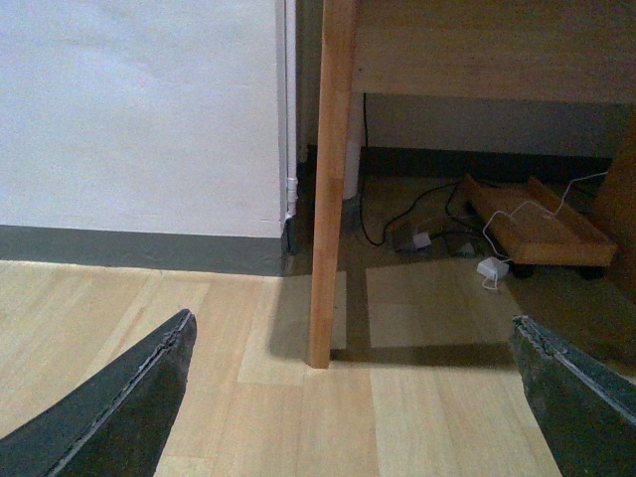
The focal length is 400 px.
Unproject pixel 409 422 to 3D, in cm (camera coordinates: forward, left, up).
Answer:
(67.1, -15.7, -30.4)

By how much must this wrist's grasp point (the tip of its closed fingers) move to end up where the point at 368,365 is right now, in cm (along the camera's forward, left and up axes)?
(68.2, -9.2, -21.8)

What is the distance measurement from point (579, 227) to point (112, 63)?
117.6cm

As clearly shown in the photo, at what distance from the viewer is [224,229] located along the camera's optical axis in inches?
35.27

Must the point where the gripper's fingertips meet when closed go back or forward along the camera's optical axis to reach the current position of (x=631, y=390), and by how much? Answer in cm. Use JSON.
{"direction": "back", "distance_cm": 2.8}

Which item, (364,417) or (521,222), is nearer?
(364,417)

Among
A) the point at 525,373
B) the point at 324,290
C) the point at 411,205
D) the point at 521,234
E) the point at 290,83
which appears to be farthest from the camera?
the point at 411,205

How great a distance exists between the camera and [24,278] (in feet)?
3.160

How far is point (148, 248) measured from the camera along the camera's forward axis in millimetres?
958

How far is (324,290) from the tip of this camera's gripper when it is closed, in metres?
0.535

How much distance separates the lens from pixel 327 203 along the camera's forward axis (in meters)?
0.589

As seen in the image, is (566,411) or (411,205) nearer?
(566,411)

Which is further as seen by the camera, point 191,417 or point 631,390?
point 191,417

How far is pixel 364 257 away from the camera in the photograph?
111.4cm

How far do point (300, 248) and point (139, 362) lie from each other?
1.056m

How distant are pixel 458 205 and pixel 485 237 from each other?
0.277 metres

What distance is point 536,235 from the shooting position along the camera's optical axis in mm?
1070

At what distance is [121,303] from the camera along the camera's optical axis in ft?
2.960

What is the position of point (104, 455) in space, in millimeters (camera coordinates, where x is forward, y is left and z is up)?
(66, 36, -36)

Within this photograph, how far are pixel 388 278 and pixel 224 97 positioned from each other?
58.5 centimetres

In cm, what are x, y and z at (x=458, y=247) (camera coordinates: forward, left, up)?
(116.2, -41.4, -1.1)

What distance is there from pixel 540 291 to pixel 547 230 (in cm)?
18.8

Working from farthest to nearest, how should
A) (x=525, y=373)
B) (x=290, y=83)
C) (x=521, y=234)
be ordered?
(x=521, y=234) → (x=290, y=83) → (x=525, y=373)

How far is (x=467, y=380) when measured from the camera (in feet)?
2.473

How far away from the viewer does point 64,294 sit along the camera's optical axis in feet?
3.018

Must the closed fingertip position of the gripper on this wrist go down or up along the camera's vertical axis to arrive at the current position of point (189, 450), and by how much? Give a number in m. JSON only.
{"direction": "down", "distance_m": 0.305}

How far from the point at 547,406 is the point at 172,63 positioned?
832 mm
